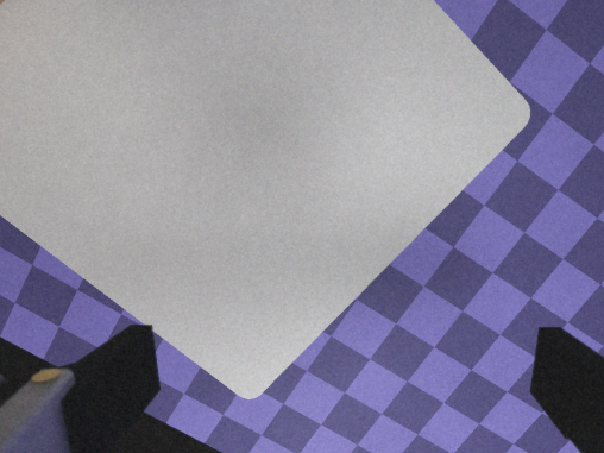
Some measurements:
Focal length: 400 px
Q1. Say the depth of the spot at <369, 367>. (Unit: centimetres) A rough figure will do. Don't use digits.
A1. Twenty-five centimetres

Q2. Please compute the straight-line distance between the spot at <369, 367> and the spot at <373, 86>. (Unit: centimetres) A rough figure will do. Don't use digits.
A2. Seventeen centimetres

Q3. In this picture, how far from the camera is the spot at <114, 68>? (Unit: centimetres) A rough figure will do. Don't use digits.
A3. Twenty-three centimetres

